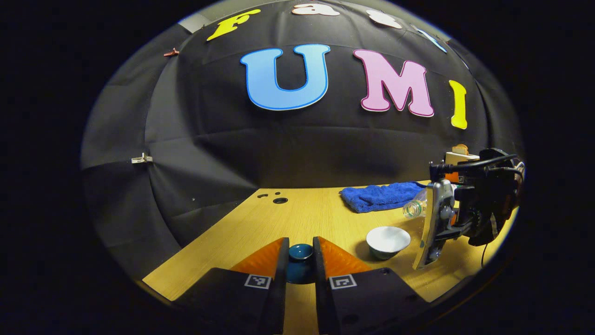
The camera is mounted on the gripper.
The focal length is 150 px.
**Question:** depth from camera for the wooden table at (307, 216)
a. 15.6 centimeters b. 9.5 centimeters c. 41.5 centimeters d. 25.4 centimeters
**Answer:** c

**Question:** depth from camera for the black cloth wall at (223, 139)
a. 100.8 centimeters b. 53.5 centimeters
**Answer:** b

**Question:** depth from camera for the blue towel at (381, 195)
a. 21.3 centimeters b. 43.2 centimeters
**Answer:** b

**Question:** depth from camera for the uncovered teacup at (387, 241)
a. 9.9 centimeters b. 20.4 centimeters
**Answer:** b

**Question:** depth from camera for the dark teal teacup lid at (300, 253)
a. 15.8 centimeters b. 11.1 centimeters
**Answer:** b

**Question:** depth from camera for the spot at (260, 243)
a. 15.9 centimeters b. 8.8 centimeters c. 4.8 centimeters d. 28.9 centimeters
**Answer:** d

